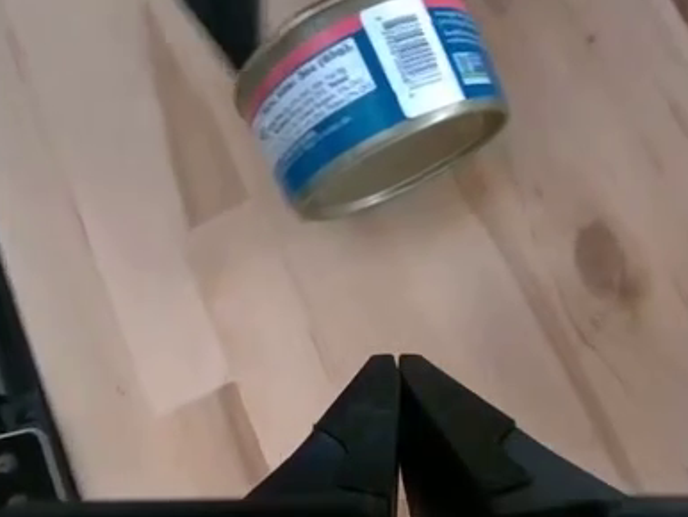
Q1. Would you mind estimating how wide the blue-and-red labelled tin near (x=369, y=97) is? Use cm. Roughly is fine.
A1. 7

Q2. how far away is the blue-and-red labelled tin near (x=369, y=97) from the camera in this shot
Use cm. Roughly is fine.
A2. 16

